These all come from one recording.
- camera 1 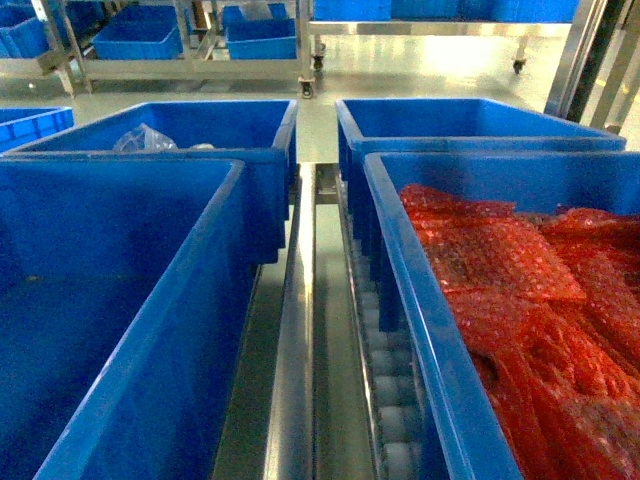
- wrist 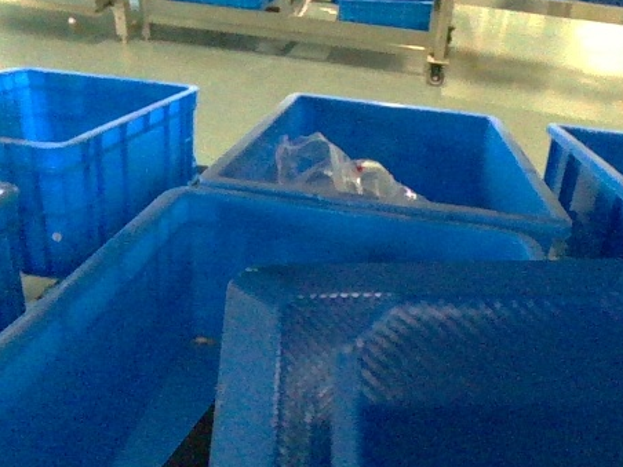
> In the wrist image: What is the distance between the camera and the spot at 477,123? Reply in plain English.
Roughly 34.9 inches from the viewpoint.
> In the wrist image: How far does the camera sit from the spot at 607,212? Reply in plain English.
The spot at 607,212 sits about 24.9 inches away.
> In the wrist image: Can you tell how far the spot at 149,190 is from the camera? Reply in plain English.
It's 32.5 inches away.
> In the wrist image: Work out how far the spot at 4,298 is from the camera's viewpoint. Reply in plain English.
Estimated at 19.3 inches.
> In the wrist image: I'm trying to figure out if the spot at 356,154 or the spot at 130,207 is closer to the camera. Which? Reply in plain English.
The spot at 130,207, by the look of it.
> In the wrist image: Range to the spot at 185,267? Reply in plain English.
Roughly 20.3 inches from the viewpoint.
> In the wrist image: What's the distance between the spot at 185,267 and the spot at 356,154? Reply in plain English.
19.9 inches or so.
